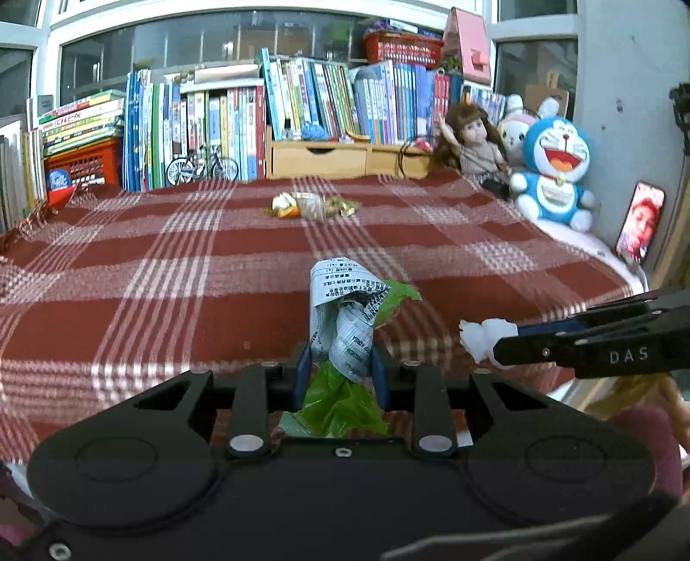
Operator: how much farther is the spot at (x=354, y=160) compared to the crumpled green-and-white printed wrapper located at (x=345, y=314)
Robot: 62.9 cm
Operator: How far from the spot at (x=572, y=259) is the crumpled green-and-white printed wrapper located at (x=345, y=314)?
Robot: 44.2 cm
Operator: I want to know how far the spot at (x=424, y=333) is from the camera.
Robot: 25.0 cm
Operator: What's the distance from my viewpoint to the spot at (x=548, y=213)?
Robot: 58.4 cm
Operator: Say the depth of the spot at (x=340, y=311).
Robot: 13.9 cm
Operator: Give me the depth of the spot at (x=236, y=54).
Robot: 79.5 cm
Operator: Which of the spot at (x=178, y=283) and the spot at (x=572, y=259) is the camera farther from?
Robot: The spot at (x=572, y=259)
